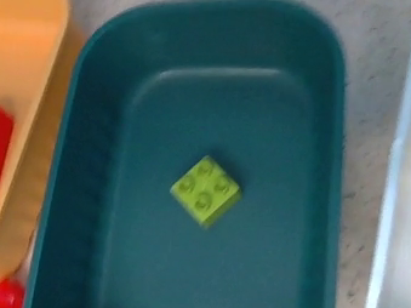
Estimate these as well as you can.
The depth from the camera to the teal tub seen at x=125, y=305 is 30.4 centimeters.
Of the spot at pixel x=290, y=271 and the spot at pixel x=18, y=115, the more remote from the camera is the spot at pixel x=18, y=115.
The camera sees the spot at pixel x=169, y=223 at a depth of 31.8 centimeters.
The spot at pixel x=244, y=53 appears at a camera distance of 33.5 centimeters.
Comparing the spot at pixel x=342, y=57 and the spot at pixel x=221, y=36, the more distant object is the spot at pixel x=221, y=36.
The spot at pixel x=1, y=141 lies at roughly 35.3 centimeters from the camera.
